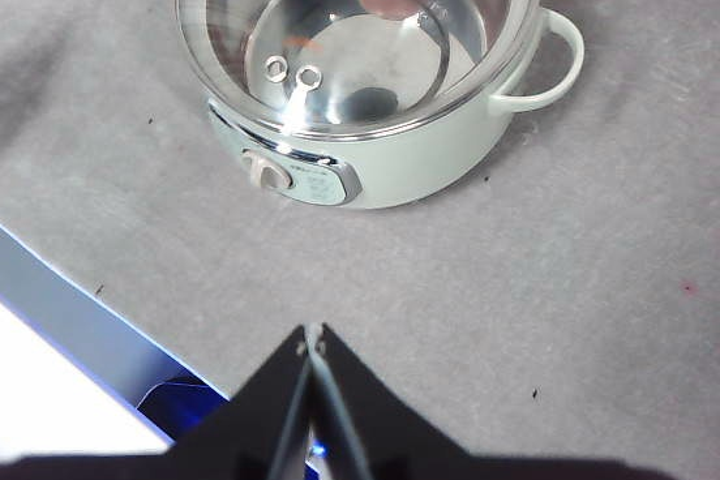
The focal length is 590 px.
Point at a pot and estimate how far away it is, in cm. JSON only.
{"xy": [407, 162], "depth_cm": 37.9}
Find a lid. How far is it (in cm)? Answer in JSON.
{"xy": [355, 21], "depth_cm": 50.2}
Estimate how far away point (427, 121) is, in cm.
34.6
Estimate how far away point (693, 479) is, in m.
0.38
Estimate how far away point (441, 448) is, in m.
0.08
